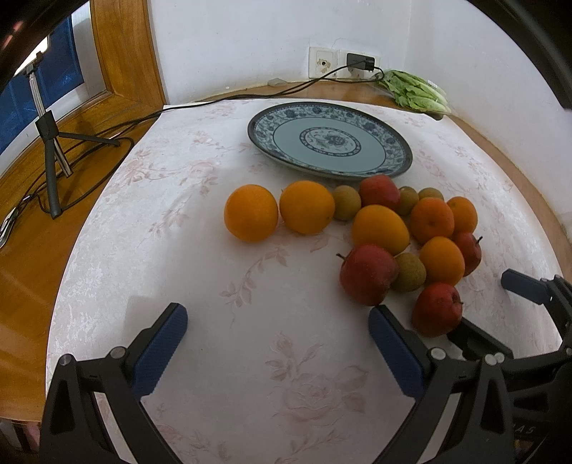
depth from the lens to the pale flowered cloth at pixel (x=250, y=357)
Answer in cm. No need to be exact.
10 centimetres
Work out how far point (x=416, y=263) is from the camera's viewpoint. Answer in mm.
108 millimetres
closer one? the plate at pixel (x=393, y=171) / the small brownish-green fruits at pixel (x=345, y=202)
the small brownish-green fruits
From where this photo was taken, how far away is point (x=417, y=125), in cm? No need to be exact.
28 centimetres
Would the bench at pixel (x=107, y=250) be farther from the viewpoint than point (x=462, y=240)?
yes
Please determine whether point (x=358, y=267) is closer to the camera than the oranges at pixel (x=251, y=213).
yes
